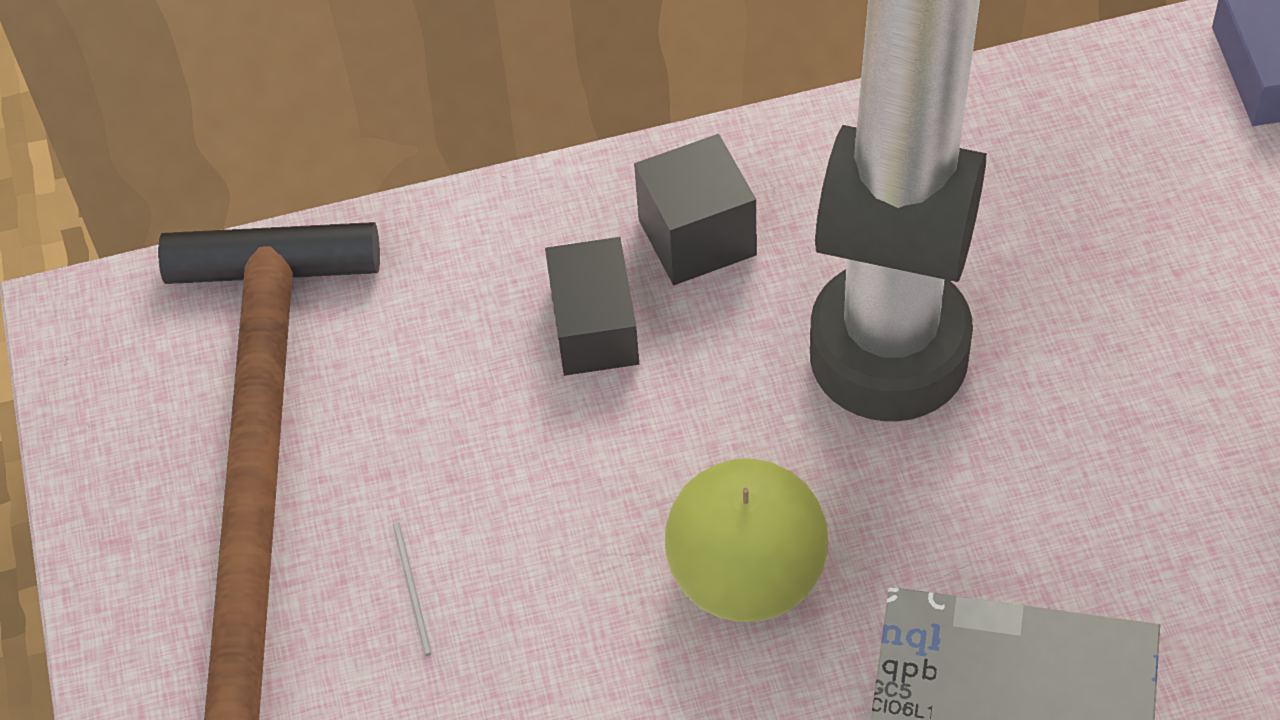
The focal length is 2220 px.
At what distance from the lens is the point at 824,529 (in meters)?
1.005

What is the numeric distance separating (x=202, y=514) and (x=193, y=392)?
0.072m

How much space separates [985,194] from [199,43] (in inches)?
25.16

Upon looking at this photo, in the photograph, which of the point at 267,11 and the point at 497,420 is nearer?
the point at 497,420

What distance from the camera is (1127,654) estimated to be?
0.926m

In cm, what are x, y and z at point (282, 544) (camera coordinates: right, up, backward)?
(-17.1, -8.8, -106.7)

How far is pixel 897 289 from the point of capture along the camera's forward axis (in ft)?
3.354

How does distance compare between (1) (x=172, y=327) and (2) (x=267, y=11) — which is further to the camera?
(2) (x=267, y=11)

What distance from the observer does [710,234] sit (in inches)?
44.06

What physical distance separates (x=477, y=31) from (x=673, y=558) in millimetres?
710

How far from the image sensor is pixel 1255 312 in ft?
3.659

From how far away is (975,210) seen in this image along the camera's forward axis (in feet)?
3.317

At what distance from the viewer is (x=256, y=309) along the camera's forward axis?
111.4cm

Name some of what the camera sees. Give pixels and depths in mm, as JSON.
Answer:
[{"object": "block", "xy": [696, 209], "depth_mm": 1109}, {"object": "hammer", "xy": [256, 421], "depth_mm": 1077}]

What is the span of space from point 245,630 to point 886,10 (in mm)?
401

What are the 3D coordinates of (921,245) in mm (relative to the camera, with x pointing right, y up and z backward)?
(124, 50, -980)

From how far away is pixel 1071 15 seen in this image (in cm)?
178.1

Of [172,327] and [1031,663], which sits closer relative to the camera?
[1031,663]
